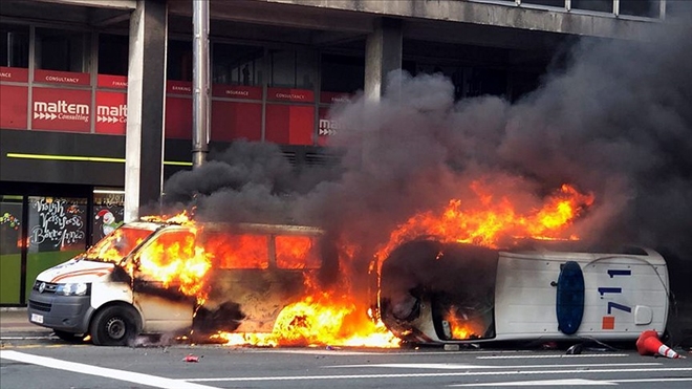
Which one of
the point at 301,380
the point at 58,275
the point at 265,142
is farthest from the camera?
the point at 265,142

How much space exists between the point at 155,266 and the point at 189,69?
8685mm

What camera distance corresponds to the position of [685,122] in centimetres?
1548

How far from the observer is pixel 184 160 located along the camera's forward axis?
2100 centimetres

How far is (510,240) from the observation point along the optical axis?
563 inches

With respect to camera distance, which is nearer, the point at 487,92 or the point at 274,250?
the point at 274,250

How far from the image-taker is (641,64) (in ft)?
52.3

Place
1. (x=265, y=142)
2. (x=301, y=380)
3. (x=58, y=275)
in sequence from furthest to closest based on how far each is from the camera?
1. (x=265, y=142)
2. (x=58, y=275)
3. (x=301, y=380)

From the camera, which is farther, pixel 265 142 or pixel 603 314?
pixel 265 142

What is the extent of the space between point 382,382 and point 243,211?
4285 millimetres

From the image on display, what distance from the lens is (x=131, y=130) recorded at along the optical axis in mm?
19391

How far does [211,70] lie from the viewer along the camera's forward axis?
21438 mm

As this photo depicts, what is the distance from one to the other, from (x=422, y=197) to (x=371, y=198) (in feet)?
2.37

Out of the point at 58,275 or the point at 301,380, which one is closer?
the point at 301,380

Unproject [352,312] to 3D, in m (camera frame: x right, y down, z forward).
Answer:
(0.09, 1.64, 14.28)

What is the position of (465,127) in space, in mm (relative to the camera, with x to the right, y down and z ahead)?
(1740, -981, 15055)

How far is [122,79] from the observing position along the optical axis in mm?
20859

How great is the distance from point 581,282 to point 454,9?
25.5 feet

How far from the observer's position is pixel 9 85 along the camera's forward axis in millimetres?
19906

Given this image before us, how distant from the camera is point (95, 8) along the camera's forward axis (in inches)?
776

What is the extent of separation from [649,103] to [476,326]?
4.39 meters

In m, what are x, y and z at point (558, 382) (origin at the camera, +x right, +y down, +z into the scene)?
(2.22, 1.96, 10.77)

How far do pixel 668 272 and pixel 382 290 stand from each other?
4425 mm
